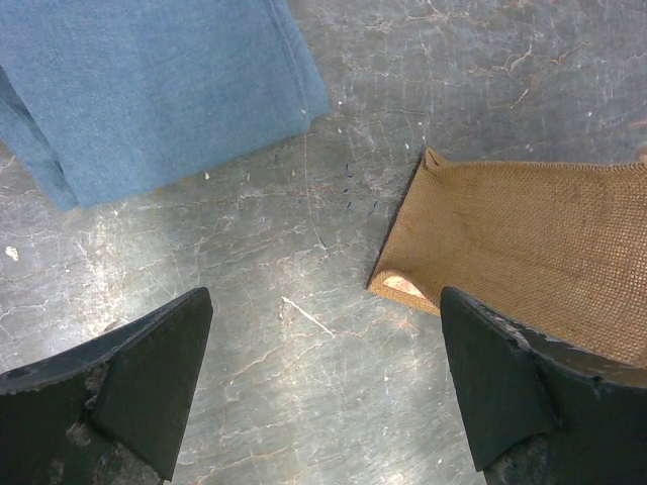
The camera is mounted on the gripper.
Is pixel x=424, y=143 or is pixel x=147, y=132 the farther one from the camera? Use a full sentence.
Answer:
When pixel x=424, y=143 and pixel x=147, y=132 are compared by camera distance, the farther is pixel x=424, y=143.
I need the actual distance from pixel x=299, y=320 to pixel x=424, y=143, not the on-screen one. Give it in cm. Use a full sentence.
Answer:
Pixel x=299, y=320 and pixel x=424, y=143 sit about 21.0cm from each other.
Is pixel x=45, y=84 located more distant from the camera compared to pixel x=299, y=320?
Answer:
No
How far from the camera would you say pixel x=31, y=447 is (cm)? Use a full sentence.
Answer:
Pixel x=31, y=447 is at a depth of 5.9cm.
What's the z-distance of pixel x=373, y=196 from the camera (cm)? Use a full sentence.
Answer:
Pixel x=373, y=196 has a depth from the camera of 37.5cm.
